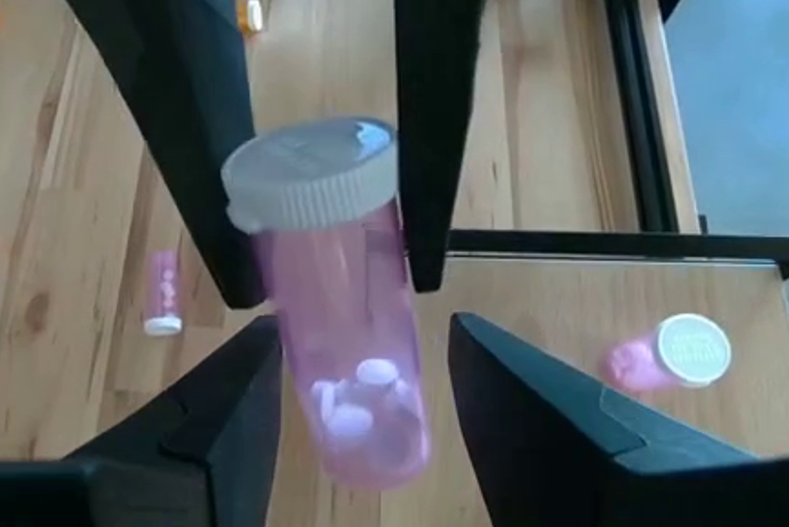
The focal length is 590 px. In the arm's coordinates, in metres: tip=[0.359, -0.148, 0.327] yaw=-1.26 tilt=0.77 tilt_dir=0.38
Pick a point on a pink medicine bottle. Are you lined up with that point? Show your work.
Pink medicine bottle: at (345, 345)
Where the gripper would land if it went straight down: (378, 337)
Offset right in the picture ~ -0.006 m
Offset up in the picture ~ -0.003 m
Picture right, in the arm's axes = (cos(yaw), sin(yaw)) = (cos(-1.26), sin(-1.26)) = (0.306, -0.952)
Picture up, in the arm's axes = (-sin(yaw), cos(yaw)) = (0.952, 0.306)
Move = offset right * picture right + offset up * picture up = -0.006 * (0.306, -0.952) + (-0.003) * (0.952, 0.306) = (-0.005, 0.005) m
Goal = tip + move = (0.359, -0.148) + (-0.005, 0.005) = (0.354, -0.143) m
Length of the move = sqrt((-0.005)**2 + 0.005**2) = 0.007 m
Lined up (within 0.02 m)? 0.007 < 0.02, so yes
